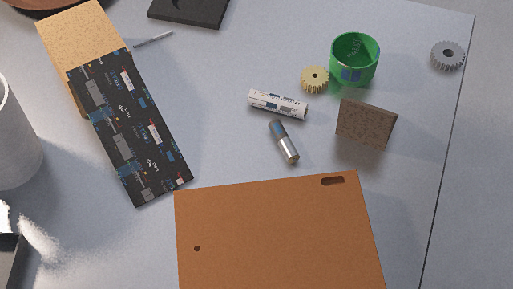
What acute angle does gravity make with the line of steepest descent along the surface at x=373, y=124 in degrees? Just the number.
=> 0
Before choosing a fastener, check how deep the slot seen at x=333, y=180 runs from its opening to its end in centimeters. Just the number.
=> 0.6
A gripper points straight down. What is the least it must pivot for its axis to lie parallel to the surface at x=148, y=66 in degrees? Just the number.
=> 90
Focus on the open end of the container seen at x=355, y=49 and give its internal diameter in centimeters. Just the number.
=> 5.1
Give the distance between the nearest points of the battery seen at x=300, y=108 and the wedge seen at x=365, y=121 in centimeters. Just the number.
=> 3.6
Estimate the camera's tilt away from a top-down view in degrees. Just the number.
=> 33
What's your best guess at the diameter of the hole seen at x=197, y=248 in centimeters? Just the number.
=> 0.6
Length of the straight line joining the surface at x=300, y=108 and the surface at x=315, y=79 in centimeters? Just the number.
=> 4.9
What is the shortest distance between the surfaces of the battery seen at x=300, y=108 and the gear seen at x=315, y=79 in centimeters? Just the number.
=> 2.4
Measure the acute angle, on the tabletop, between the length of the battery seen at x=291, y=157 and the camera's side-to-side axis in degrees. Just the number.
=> 66
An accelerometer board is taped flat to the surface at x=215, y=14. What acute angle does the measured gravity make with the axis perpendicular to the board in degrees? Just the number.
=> 0
